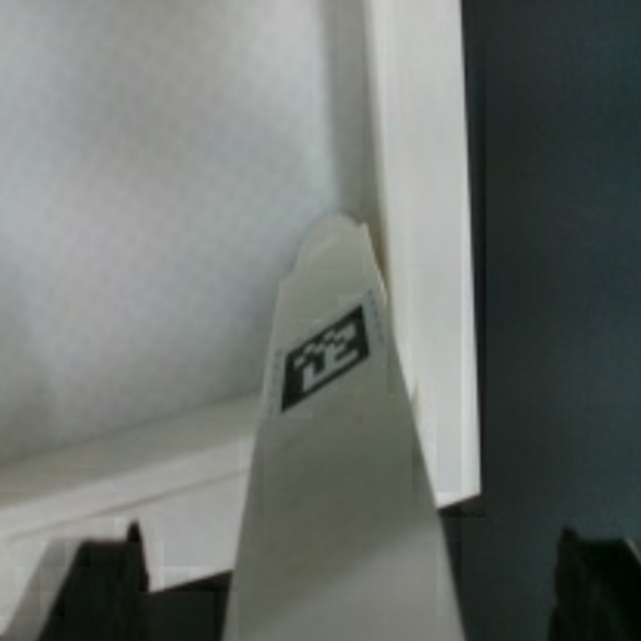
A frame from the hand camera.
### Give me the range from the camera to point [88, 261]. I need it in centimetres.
18.9

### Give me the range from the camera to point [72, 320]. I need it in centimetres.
19.3

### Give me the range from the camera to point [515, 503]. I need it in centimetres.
21.1

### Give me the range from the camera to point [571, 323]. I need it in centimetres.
19.9

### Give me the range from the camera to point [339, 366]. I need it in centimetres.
10.5

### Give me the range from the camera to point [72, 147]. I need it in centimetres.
18.2

